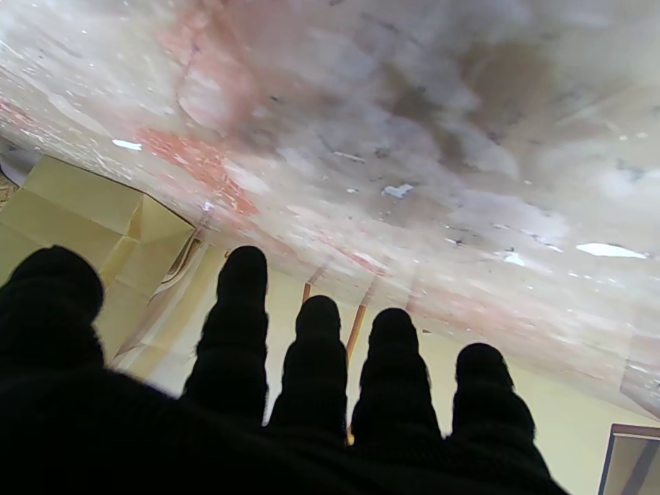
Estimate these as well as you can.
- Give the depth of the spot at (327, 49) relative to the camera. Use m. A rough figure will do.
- about 0.10 metres
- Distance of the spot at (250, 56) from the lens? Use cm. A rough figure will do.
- about 11 centimetres
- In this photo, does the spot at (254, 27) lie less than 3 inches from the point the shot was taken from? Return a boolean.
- false
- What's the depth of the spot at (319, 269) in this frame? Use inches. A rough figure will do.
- about 16 inches
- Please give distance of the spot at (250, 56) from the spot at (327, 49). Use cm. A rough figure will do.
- about 3 centimetres
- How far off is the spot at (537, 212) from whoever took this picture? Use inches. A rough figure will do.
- about 5 inches
